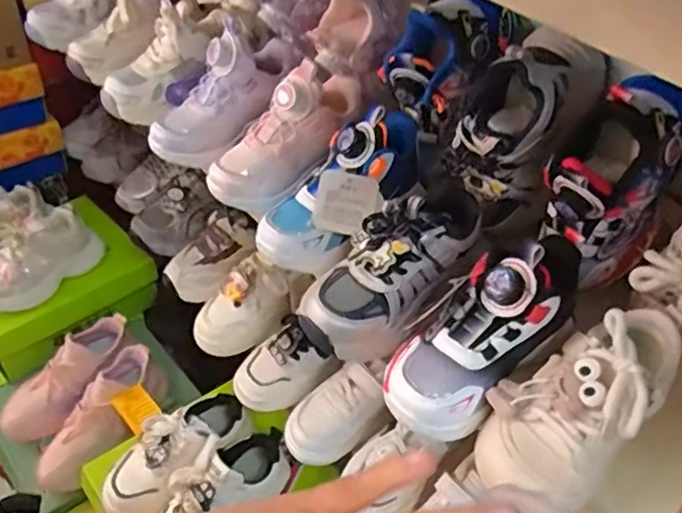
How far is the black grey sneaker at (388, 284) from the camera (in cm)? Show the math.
Opposite edges: (461, 188), (326, 353)
Real size across the view ≈ 17.0 cm
Apparent size = √((461 - 326)² + (353 - 188)²) = 213 px
Focal length ≈ 600 px
Distance from the camera = focal length × real size / apparent size = 600 × 17.0 / 213 = 47.9 cm
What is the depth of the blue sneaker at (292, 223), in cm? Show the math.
Opposite edges: (413, 119), (272, 264)
Real size across the view ≈ 18.3 cm
Apparent size = √((413 - 272)² + (264 - 119)²) = 202 px
Distance from the camera = focal length × real size / apparent size = 600 × 18.3 / 202 = 54.4 cm
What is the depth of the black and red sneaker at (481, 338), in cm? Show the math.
Opposite edges: (570, 242), (406, 427)
Real size across the view ≈ 18.3 cm
Apparent size = √((570 - 406)² + (427 - 242)²) = 247 px
Distance from the camera = focal length × real size / apparent size = 600 × 18.3 / 247 = 44.5 cm
